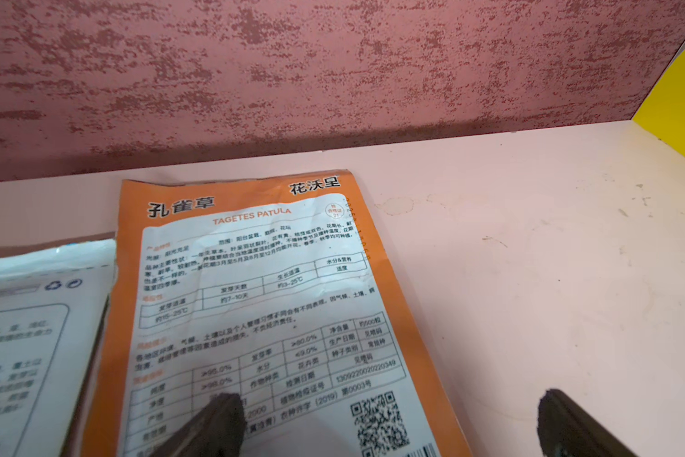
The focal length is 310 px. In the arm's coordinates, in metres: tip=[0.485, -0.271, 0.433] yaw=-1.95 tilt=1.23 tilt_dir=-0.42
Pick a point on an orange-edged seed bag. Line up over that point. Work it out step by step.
Orange-edged seed bag: at (258, 292)
Going straight down, the gripper lands at: (386, 416)
Gap right in the picture: about -0.053 m
Gap up in the picture: about 0.040 m
Picture right, in the arm's axes = (cos(yaw), sin(yaw)) = (cos(-1.95), sin(-1.95)) = (-0.370, -0.929)
Picture up, in the arm's axes = (-sin(yaw), cos(yaw)) = (0.929, -0.370)
Move = gap right * picture right + gap up * picture up = -0.053 * (-0.370, -0.929) + 0.040 * (0.929, -0.370) = (0.057, 0.034) m
Goal = tip + move = (0.485, -0.271) + (0.057, 0.034) = (0.542, -0.237) m
Distance to move = sqrt(0.057^2 + 0.034^2) = 0.066 m
Lined up to begin with (within 0.02 m)? 0.066 >= 0.02, so no
